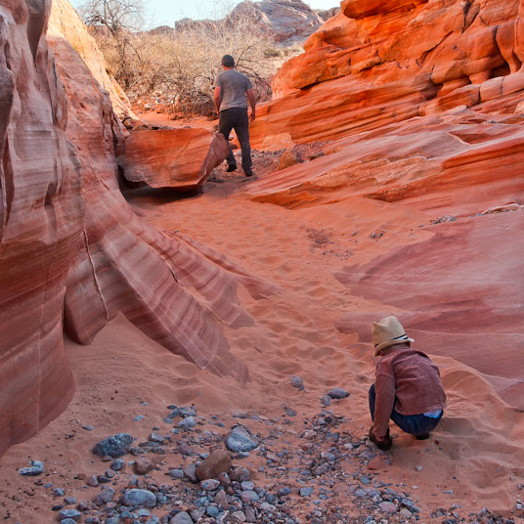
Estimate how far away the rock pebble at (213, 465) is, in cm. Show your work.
Opposite edges: (195, 475), (231, 455)
Physical size ≈ 16.9 cm
Size in pixels = √((231 − 195)² + (475 − 455)²) = 41 px
Focal length ≈ 550 px
Distance from the camera = focal length × physical size / size in pixels = 550 × 16.9 / 41 = 226.7 cm
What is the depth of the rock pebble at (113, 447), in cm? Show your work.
Opposite edges: (95, 454), (132, 437)
Physical size ≈ 17.5 cm
Size in pixels = √((132 − 95)² + (454 − 437)²) = 41 px
Distance from the camera = focal length × physical size / size in pixels = 550 × 17.5 / 41 = 234.8 cm
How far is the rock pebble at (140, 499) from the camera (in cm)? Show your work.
Opposite edges: (121, 497), (157, 498)
Physical size ≈ 13.3 cm
Size in pixels = √((157 − 121)² + (498 − 497)²) = 36 px
Distance from the camera = focal length × physical size / size in pixels = 550 × 13.3 / 36 = 203.2 cm
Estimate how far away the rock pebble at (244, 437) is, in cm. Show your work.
Opposite edges: (225, 441), (258, 441)
Physical size ≈ 16.0 cm
Size in pixels = 258 − 225 = 33 px
Distance from the camera = focal length × physical size / size in pixels = 550 × 16.0 / 33 = 266.7 cm
